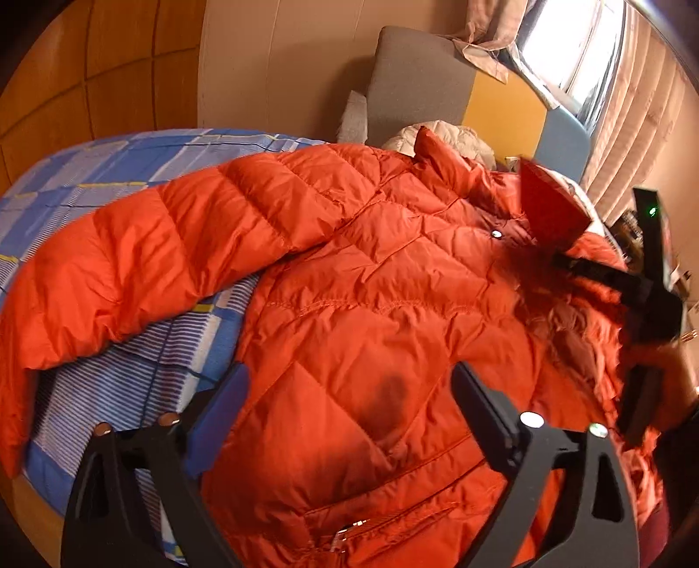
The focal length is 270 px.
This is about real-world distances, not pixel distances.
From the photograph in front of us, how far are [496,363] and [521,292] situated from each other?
0.343ft

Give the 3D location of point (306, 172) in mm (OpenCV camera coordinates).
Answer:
(-44, -126, 260)

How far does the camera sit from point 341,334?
0.511 feet

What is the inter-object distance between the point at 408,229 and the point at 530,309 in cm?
14.1

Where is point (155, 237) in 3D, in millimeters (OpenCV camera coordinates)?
(-154, -45, 172)

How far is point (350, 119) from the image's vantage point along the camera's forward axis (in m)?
0.59

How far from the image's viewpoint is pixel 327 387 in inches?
5.33

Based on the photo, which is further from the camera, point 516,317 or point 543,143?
point 543,143

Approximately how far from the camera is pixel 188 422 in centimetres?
6.5

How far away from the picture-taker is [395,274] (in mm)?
196

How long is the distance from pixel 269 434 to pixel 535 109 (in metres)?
1.40

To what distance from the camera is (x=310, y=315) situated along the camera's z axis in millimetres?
164

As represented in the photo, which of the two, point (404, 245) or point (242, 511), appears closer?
point (242, 511)

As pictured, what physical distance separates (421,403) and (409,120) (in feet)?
3.44

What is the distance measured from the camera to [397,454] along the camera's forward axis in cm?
12.0

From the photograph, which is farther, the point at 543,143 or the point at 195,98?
the point at 195,98

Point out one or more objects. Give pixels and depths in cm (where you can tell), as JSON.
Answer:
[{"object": "orange puffer jacket", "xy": [371, 280], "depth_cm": 18.9}, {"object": "blue checked bed", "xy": [109, 162]}]

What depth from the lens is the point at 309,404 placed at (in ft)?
0.41
